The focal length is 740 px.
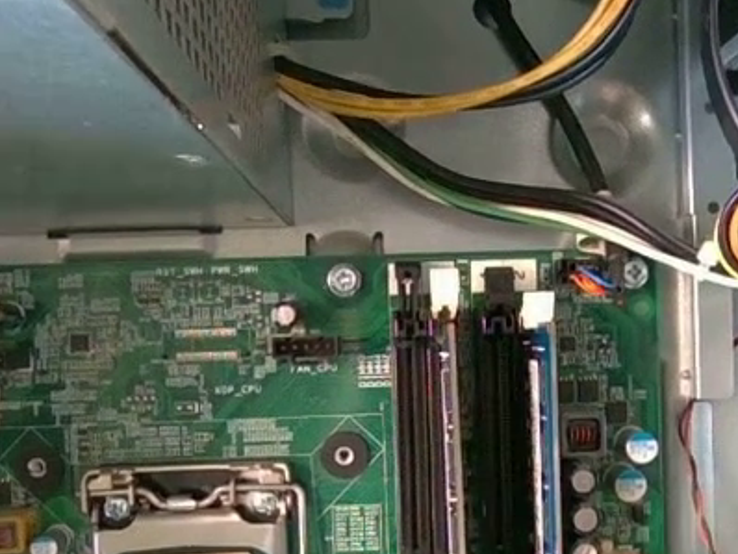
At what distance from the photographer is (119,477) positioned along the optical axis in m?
0.179

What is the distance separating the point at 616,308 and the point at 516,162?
0.153ft

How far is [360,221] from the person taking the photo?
0.194m

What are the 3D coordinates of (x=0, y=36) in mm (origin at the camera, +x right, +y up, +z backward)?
(-33, 21, -70)

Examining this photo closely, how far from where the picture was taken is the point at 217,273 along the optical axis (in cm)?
18.6

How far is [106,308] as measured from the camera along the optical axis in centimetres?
18.6

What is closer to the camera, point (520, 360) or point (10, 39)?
point (10, 39)

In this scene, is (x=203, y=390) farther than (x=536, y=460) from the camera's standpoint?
Yes

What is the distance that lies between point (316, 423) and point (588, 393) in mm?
68

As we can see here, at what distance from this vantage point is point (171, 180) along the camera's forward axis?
0.135 metres

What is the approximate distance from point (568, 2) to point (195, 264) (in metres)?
0.119

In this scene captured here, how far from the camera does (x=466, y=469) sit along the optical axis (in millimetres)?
171

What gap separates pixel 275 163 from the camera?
0.167m

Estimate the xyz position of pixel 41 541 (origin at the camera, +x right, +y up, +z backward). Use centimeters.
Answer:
(-7.7, -6.3, -17.3)

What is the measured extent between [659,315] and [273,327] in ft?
0.321

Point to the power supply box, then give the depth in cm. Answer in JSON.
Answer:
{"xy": [19, 41], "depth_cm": 7.1}

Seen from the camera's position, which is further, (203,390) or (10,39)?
(203,390)

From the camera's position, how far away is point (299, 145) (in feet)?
0.641
